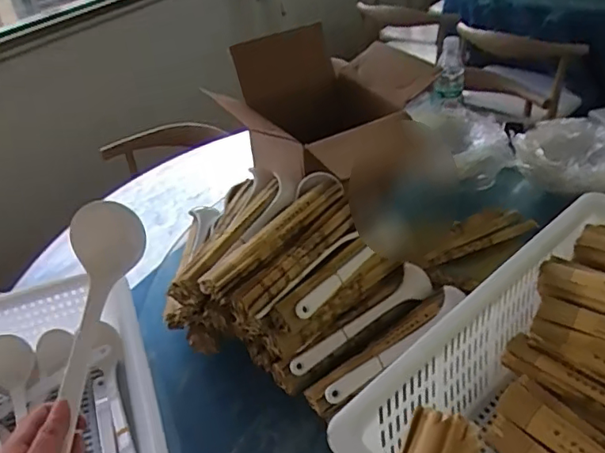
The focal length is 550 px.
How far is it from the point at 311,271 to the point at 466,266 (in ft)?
0.978

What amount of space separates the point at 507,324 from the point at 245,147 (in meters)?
0.967

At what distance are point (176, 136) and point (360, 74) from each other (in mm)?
786

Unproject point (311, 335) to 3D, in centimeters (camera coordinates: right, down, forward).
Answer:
(1.2, 14.8, 74.3)

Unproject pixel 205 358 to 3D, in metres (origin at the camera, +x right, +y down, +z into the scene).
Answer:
(-0.148, 0.200, 0.831)

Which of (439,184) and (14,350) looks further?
(439,184)

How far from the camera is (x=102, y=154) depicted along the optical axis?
1625 mm

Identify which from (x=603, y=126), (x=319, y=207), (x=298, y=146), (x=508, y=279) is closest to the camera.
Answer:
(x=508, y=279)

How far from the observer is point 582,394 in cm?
63.0

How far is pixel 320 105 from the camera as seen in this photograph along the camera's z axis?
49.15 inches

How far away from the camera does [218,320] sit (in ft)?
2.467

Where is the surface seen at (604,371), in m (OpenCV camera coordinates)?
(0.336, 0.162, 0.608)

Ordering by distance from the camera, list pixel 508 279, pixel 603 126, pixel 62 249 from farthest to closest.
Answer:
1. pixel 62 249
2. pixel 603 126
3. pixel 508 279

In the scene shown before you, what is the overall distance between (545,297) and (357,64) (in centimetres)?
64.1

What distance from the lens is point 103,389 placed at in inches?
32.13

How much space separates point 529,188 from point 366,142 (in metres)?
0.425

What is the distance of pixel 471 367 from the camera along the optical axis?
0.650m

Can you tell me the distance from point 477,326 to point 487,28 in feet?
6.910

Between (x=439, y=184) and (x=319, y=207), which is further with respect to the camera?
(x=439, y=184)

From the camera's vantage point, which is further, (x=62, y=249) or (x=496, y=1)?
(x=496, y=1)

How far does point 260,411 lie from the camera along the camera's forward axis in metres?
0.754

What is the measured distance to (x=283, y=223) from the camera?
0.763 metres

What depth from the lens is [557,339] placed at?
631mm
